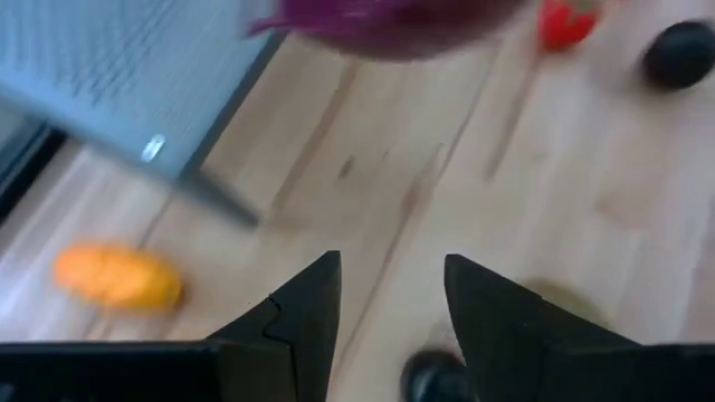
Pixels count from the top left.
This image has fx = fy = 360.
Query: How do I get my jaws over to the dark round near (678, 54)? Need all three directions. Answer in mm.
Result: To get to the dark round near (678, 54): 265mm to the right, 72mm up and 241mm forward.
